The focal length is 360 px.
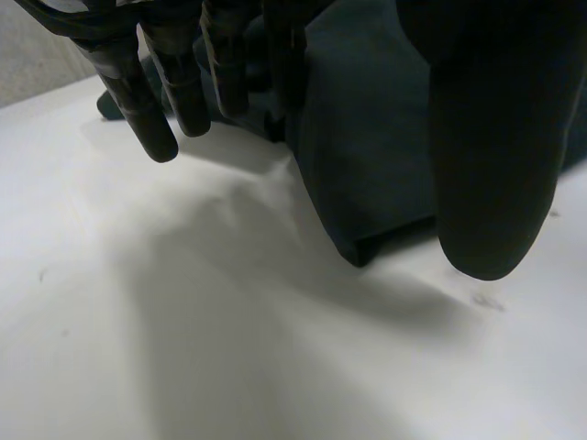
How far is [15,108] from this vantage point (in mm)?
526

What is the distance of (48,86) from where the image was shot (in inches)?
22.16

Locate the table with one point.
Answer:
[184, 321]

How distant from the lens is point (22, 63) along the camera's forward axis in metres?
0.535

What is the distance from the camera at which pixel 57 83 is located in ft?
1.869

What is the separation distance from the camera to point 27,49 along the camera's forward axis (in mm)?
533

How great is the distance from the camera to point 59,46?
554 mm
